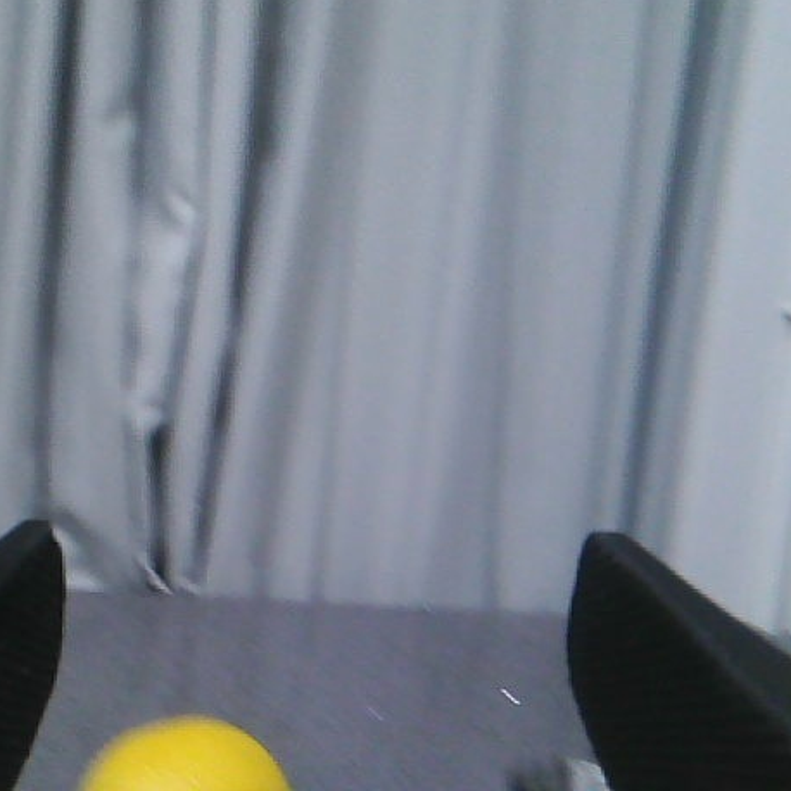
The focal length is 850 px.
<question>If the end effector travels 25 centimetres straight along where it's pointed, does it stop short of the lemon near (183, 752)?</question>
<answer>No.</answer>
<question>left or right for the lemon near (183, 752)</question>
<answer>Left.</answer>
